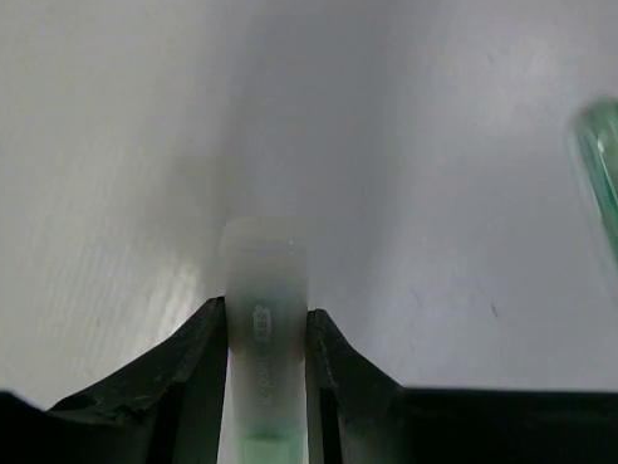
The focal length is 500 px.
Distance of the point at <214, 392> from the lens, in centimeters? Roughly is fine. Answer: The distance between the lens and the point at <214, 392> is 11 cm.
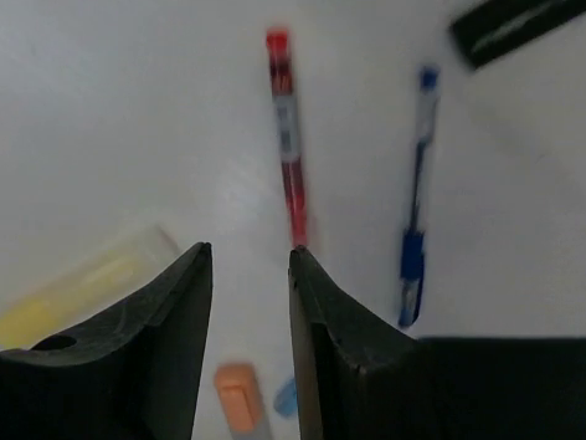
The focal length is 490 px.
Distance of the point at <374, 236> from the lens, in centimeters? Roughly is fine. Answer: The distance between the lens and the point at <374, 236> is 27 cm.
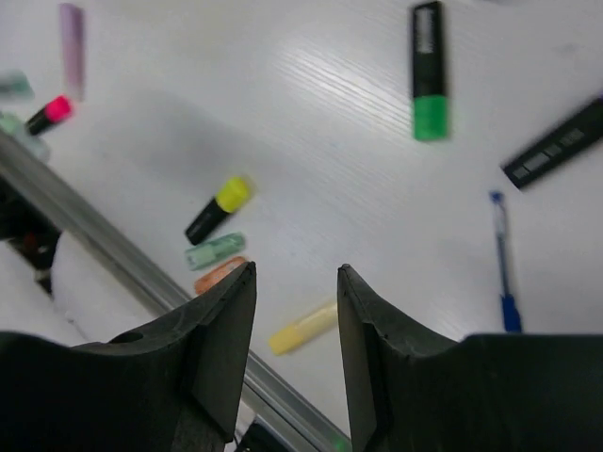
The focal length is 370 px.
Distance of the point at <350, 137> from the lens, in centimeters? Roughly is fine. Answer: The distance between the lens and the point at <350, 137> is 34 cm.
